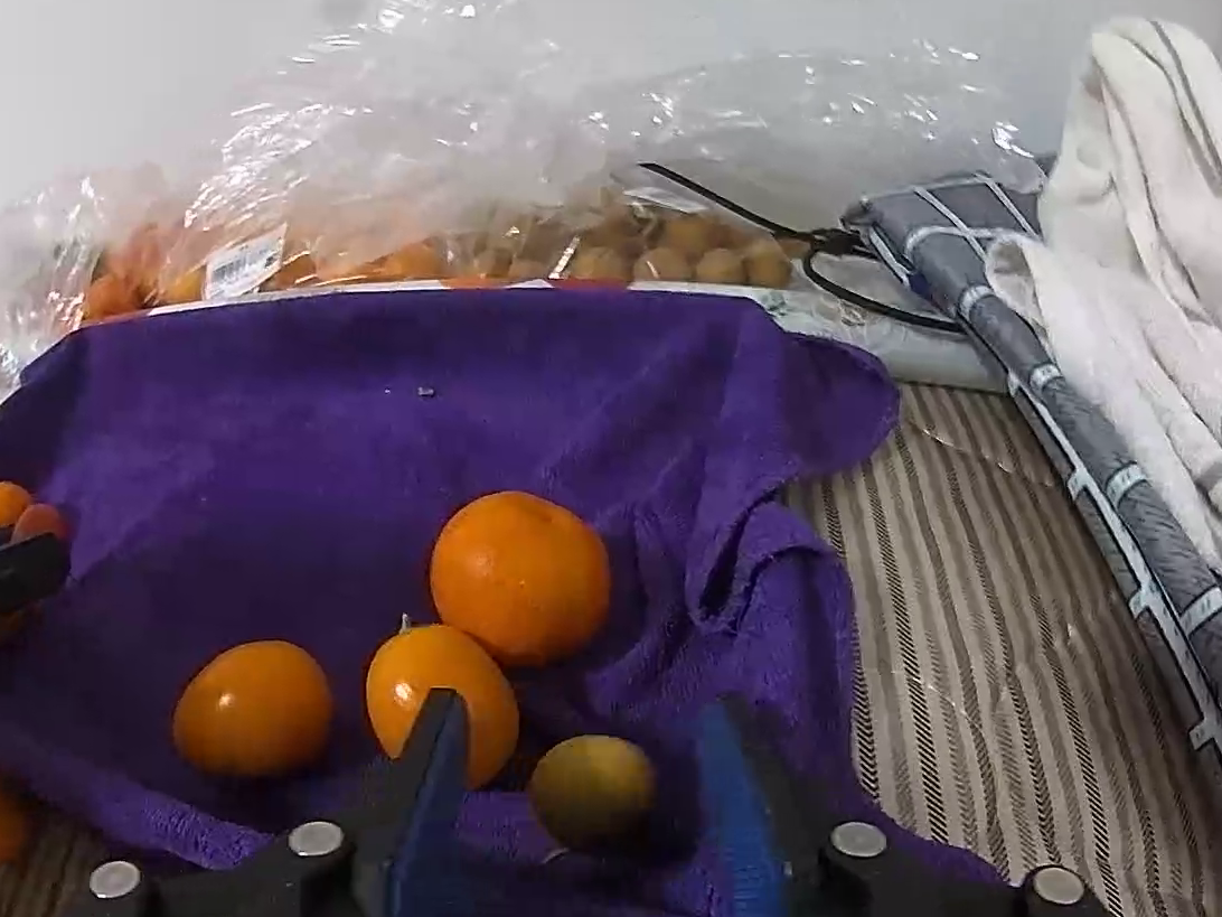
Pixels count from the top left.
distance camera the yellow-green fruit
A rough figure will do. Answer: 12cm
